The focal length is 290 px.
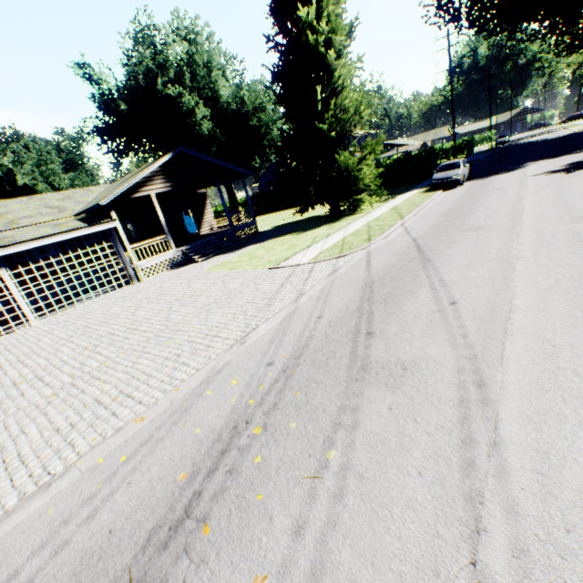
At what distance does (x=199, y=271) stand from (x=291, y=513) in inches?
535

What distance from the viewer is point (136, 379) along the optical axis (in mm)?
5957

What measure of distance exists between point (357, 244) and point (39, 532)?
1094cm

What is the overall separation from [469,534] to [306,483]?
4.78ft

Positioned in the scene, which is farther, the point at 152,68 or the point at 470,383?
the point at 152,68

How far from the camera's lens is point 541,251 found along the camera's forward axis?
6836mm

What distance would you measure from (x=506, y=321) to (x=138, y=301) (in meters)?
12.8

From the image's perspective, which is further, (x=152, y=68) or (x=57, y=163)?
(x=57, y=163)

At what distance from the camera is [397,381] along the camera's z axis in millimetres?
4102

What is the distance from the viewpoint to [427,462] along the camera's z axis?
9.62 ft

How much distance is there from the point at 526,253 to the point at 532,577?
6945mm

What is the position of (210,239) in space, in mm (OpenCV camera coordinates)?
(-5428, -3526, 19625)

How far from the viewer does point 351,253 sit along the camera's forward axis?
426 inches

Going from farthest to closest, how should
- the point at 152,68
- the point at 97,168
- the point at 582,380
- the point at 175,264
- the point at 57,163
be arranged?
the point at 97,168 → the point at 57,163 → the point at 152,68 → the point at 175,264 → the point at 582,380

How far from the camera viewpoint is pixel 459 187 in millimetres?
19531

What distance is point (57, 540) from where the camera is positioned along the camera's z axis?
315 cm

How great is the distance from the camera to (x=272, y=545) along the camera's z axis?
2.59 meters

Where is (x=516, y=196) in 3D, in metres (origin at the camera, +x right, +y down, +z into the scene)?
(9.85, -4.17, 12.78)

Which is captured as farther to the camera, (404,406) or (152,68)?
(152,68)

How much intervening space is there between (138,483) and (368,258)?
8.41 metres

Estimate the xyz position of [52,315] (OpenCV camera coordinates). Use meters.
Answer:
(-11.78, 1.19, 14.36)

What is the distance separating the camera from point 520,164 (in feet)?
73.1

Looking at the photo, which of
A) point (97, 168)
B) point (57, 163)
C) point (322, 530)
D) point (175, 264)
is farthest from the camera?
point (97, 168)
